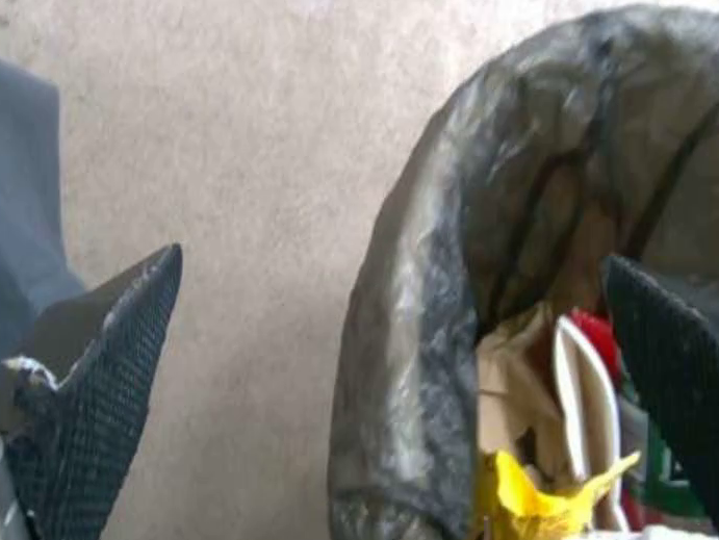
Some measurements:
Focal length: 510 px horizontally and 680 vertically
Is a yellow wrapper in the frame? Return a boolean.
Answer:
True
